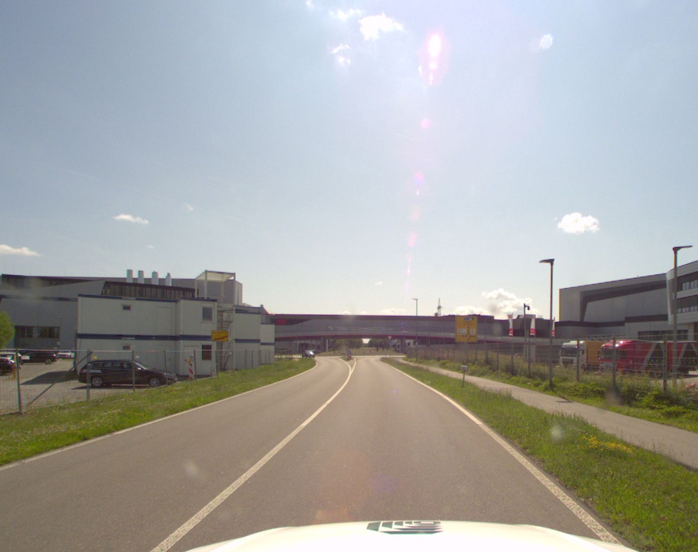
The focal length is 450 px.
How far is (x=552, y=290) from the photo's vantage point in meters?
17.5

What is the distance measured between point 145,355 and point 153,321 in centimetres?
254

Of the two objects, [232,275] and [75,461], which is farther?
[232,275]

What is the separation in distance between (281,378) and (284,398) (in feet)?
33.7

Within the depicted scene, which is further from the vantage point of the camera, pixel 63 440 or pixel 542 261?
pixel 542 261

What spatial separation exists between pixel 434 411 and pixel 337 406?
3.01 meters

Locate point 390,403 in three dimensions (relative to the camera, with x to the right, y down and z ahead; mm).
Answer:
(1230, 3591, 12532)

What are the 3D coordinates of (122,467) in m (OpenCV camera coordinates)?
(-3.09, 2.60, 6.26)

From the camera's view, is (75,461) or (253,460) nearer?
(253,460)

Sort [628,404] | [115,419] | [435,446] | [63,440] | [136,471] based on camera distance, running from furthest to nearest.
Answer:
[628,404] > [115,419] > [63,440] > [435,446] > [136,471]

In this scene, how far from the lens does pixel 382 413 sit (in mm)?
10670

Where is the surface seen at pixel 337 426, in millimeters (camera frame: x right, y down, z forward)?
(-226, 3079, 9140)

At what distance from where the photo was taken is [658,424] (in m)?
8.78

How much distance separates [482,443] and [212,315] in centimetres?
3001

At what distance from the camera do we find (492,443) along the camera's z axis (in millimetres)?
6767

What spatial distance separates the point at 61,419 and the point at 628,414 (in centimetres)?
1340

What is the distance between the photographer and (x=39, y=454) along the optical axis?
736 centimetres

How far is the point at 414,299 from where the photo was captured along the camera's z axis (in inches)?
2232

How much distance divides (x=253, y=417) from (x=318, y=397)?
4638mm

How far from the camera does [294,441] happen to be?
7.58m

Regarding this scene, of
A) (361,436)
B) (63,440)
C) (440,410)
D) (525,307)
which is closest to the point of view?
(361,436)

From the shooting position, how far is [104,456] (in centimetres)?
703

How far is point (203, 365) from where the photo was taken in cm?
3340
